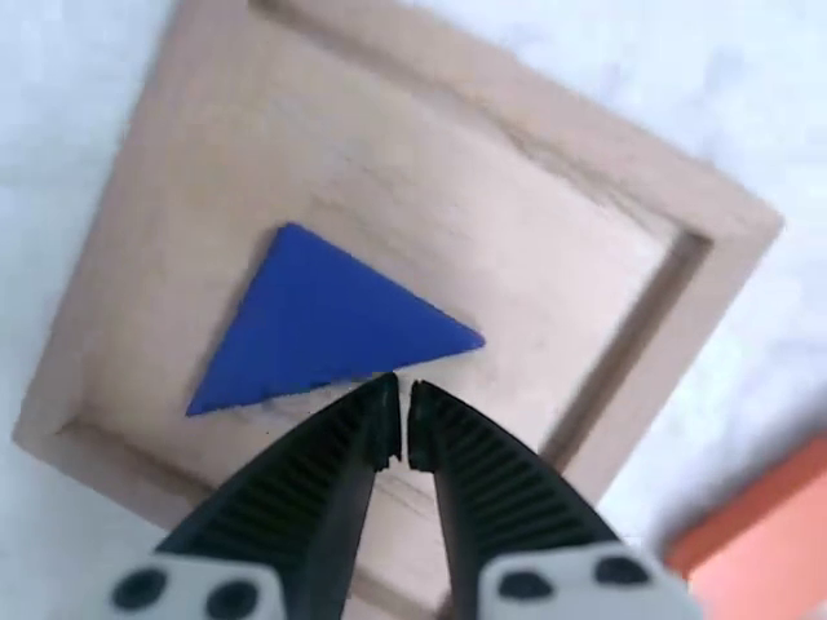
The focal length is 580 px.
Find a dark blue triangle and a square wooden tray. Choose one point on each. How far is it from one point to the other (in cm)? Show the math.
Dark blue triangle: pixel (324, 330), depth ~ 12.4 cm
Square wooden tray: pixel (607, 233), depth ~ 11.7 cm
Offset in the image plane ~ 6.1 cm
Depth offset = 12.4 - 11.7 = 0.7 cm
Total distance = sqrt(offset in the image plane**2 + depth offset**2) = sqrt(6.1**2 + 0.7**2) = 6.1 cm
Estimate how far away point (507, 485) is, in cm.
9.4
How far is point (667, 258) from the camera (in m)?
0.118
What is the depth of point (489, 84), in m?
0.112
